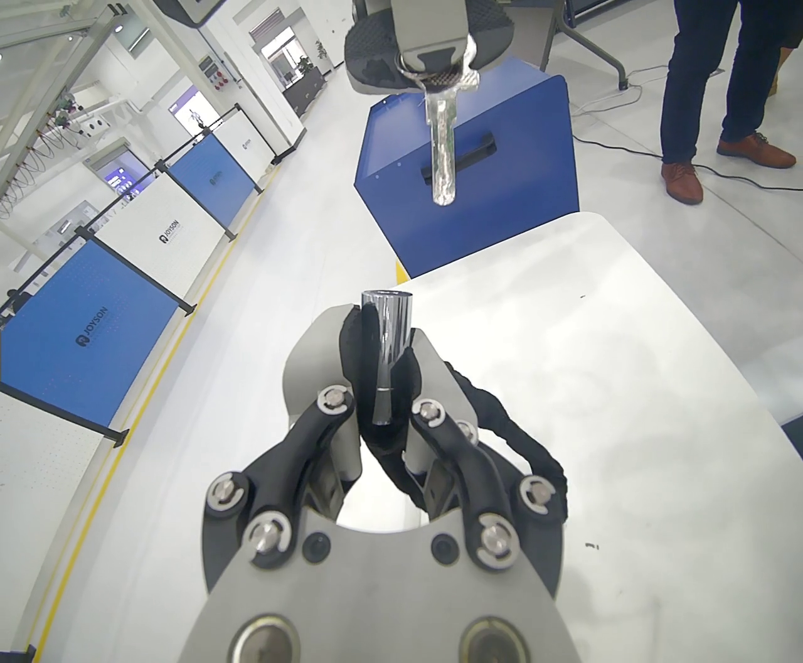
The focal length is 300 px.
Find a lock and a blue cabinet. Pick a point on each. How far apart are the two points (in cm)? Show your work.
Lock: at (388, 338), depth ≈ 10.4 cm
Blue cabinet: at (476, 189), depth ≈ 59.7 cm
Difference in the image plane ≈ 35.1 cm
Depth difference = 59.7 − 10.4 = 49.3 cm
Straight-line distance = √(difference in the image plane² + depth difference²) = √(35.1² + 49.3²) = 60.5 cm
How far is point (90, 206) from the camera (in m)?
4.048
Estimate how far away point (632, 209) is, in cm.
126.0
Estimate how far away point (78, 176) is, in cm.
397.4
